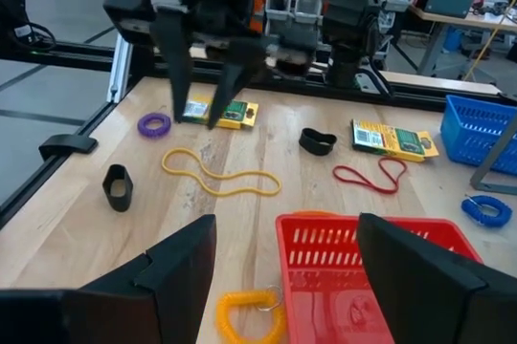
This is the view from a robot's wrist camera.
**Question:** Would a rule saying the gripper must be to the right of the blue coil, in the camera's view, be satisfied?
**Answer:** no

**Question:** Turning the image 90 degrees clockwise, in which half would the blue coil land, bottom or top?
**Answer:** bottom

